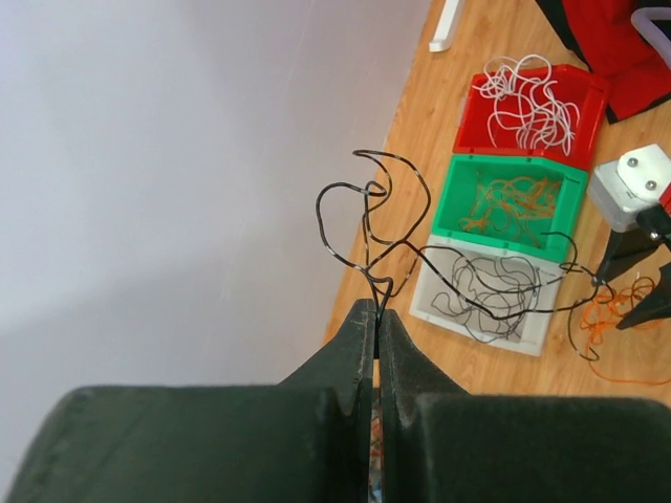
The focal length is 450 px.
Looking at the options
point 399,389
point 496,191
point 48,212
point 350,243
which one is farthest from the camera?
point 350,243

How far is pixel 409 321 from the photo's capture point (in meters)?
0.743

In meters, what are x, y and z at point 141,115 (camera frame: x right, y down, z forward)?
(-0.248, -0.174, 0.606)

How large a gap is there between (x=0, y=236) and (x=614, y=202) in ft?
2.042

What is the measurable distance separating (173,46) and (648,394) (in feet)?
2.352

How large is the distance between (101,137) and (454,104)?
0.531 meters

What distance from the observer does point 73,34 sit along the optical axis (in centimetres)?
54.3

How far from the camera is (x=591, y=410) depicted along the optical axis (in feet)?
0.105

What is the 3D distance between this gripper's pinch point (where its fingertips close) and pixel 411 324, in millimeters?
610

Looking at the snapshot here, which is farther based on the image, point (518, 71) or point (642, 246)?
point (518, 71)

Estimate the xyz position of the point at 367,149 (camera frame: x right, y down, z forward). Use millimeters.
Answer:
(61, -190, 841)

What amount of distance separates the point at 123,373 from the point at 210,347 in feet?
0.424

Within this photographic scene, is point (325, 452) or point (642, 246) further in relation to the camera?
point (642, 246)

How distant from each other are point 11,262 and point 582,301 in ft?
2.265

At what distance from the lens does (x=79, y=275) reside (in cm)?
60.8

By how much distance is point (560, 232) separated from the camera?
1.772 ft

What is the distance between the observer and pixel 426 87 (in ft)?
2.671

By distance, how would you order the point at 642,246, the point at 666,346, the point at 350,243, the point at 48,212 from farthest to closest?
1. the point at 350,243
2. the point at 48,212
3. the point at 666,346
4. the point at 642,246

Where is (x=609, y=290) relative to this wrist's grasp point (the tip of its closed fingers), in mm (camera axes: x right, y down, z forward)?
(322, 28, 373)

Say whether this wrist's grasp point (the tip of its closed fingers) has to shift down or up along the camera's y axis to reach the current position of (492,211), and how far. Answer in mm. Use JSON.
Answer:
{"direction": "up", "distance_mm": 78}

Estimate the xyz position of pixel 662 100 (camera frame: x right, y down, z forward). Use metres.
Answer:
(0.398, -0.186, 0.513)

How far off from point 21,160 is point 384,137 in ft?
1.838

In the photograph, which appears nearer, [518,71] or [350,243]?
[518,71]

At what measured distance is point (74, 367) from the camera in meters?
0.631

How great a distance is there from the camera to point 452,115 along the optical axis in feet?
2.485

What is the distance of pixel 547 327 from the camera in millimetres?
570

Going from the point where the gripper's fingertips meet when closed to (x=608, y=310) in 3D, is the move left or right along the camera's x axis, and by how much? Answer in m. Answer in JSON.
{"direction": "right", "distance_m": 0.319}
